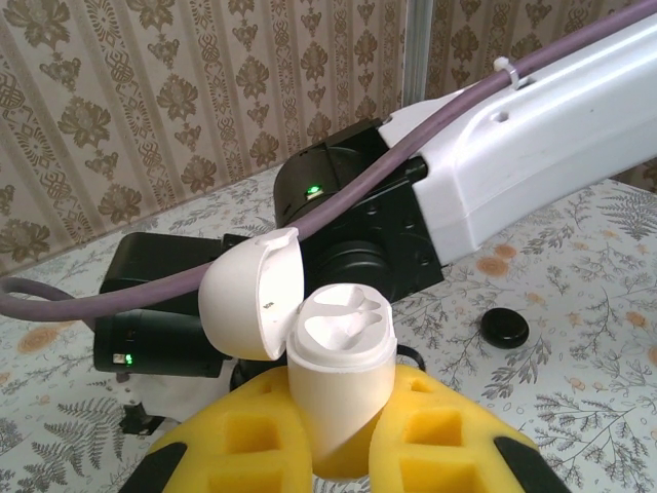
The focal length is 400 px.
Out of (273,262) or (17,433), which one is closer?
(273,262)

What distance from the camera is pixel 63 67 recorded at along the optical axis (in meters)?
0.53

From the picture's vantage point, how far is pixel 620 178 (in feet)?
2.39

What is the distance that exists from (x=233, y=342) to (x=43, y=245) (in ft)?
2.24

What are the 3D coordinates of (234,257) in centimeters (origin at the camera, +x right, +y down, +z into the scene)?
(-1.8, 0.2, 7.3)

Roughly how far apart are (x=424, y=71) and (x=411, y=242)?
35.54 inches

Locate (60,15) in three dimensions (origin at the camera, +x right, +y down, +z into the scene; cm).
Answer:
(-34.5, -29.4, 50.3)

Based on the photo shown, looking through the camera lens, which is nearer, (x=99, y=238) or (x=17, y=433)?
(x=17, y=433)

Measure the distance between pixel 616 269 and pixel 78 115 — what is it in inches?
29.89

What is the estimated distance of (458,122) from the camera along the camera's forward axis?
159mm

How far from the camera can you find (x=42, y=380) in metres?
0.42

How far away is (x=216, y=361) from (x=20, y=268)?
0.57 metres

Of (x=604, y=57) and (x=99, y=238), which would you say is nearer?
(x=604, y=57)

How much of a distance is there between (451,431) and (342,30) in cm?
85.8

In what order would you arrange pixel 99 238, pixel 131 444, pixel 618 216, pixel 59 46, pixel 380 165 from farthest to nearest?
1. pixel 99 238
2. pixel 618 216
3. pixel 59 46
4. pixel 131 444
5. pixel 380 165

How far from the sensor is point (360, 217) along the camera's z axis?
0.507ft

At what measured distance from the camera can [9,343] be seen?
45.7 cm

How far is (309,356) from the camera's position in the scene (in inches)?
2.73

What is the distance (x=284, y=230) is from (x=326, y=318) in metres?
0.02

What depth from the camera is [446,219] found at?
163 mm

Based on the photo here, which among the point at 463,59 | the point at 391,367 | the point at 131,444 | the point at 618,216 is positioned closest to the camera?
the point at 391,367

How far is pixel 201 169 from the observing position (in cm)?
72.3

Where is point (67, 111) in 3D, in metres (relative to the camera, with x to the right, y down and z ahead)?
(-0.369, -0.189, 0.551)
